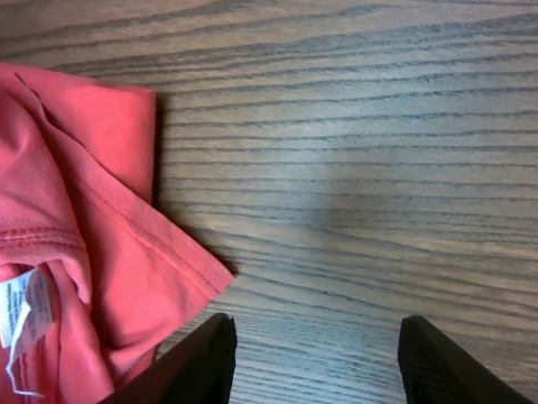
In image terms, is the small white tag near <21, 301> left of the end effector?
Yes

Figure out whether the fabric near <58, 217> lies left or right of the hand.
Left

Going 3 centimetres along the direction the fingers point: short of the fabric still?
Yes

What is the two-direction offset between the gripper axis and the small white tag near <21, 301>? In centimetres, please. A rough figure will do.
Left: 13 centimetres; down: 4 centimetres

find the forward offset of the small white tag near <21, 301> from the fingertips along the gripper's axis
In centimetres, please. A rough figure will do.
6 centimetres

